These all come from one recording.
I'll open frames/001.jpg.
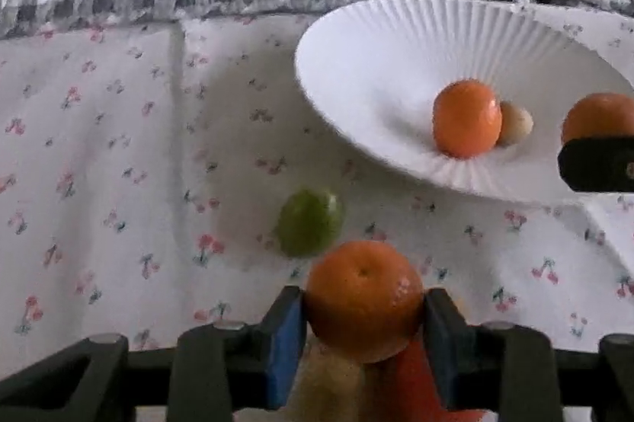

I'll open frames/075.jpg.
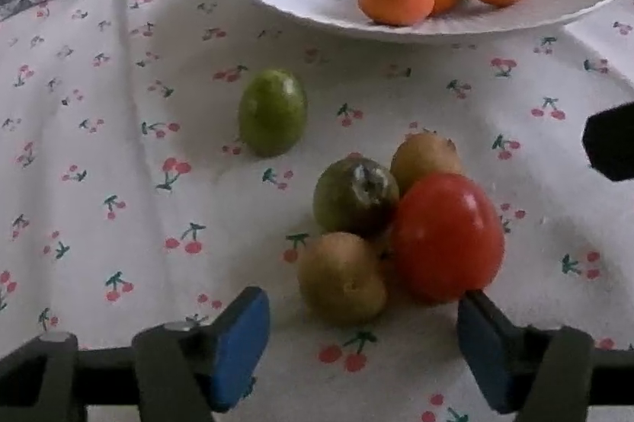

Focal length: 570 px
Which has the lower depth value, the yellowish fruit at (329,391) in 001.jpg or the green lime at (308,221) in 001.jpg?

the yellowish fruit

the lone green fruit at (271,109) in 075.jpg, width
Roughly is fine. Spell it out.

three centimetres

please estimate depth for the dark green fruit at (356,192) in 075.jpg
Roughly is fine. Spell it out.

eighteen centimetres

